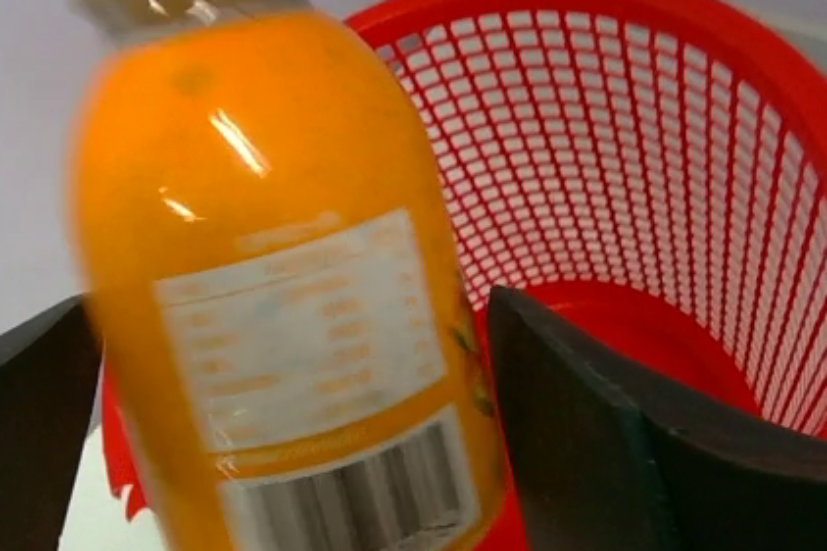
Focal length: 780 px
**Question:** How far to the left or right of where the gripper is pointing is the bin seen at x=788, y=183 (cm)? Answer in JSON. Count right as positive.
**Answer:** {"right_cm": 14.2}

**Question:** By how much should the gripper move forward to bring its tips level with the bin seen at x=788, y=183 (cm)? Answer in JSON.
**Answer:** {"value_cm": 6.8}

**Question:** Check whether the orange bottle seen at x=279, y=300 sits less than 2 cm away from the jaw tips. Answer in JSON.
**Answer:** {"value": false}

